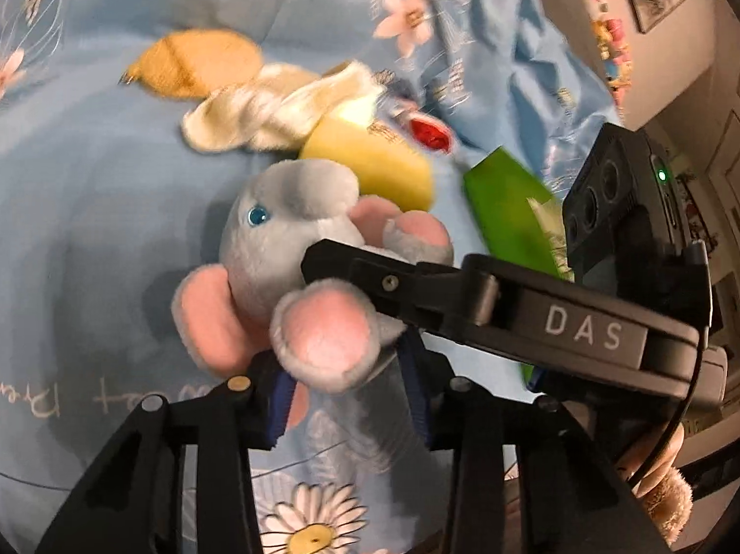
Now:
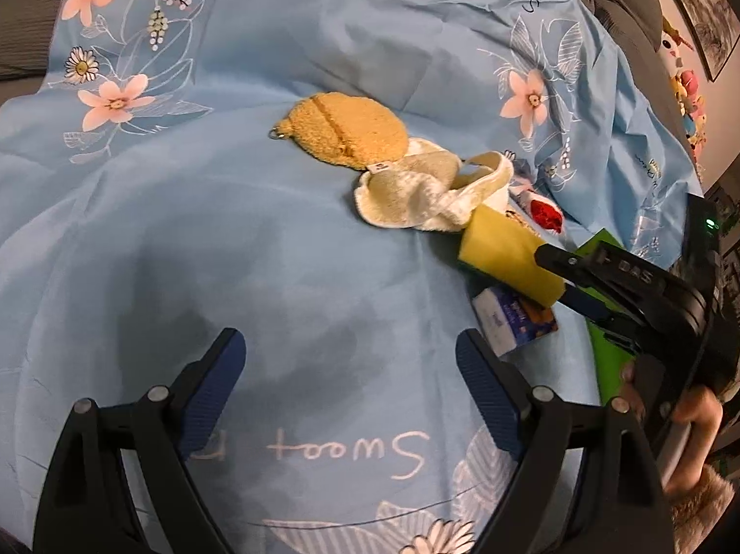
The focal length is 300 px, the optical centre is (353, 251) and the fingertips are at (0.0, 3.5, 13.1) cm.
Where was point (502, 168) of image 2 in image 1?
[347, 73]
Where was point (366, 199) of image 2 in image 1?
[199, 125]
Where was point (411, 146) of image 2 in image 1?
[266, 70]
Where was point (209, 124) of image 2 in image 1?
[66, 82]
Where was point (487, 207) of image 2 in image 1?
[337, 118]
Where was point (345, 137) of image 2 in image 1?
[186, 68]
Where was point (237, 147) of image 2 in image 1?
[85, 98]
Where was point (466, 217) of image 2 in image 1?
[303, 128]
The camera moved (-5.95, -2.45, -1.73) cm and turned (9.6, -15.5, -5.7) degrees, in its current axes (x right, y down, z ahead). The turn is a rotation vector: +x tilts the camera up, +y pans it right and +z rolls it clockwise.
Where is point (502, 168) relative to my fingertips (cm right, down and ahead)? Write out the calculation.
Same point in image 1: (347, 73)
Lens distortion: too large to triangulate
Depth ≈ 21.1 cm
Right of the camera ≈ 11.8 cm
Down from the camera ≈ -6.7 cm
From the fingertips = (right, down, depth) − fingertips = (11.8, -6.7, 21.1) − (0.0, 3.5, 13.1) = (11.8, -10.2, 8.0) cm
Would the fingertips close on that exact spot? no
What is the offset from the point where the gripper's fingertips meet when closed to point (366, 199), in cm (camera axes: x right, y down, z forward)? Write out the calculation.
Same point in image 1: (199, 125)
Lens distortion: too large to triangulate
Depth ≈ 22.7 cm
Right of the camera = (x − centre x) × depth ÷ focal length = (366 − 353) × 22.7 ÷ 300 = 1.0 cm
Down from the camera = (y − centre y) × depth ÷ focal length = (199 − 251) × 22.7 ÷ 300 = -3.9 cm
From the fingertips = (right, down, depth) − fingertips = (1.0, -3.9, 22.7) − (0.0, 3.5, 13.1) = (1.0, -7.4, 9.6) cm
Would the fingertips close on that exact spot? no
